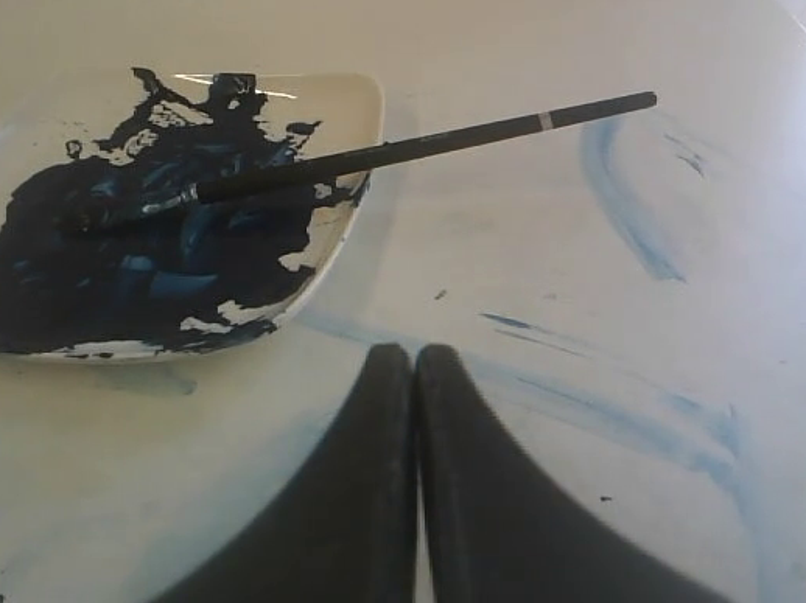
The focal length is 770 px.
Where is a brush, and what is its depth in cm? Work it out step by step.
Position in the image: (97, 216)
Endpoints: (59, 223), (654, 104)
Size in the image = √((654 − 59)² + (223 − 104)²) = 607 px
Actual size ≈ 32.7 cm
Distance = focal length × actual size ÷ size in the image = 770 × 32.7 ÷ 607 = 41.5 cm
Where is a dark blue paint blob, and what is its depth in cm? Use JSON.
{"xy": [55, 291], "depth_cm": 37.0}
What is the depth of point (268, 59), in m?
0.57
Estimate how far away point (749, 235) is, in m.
0.37
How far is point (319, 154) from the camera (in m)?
0.45
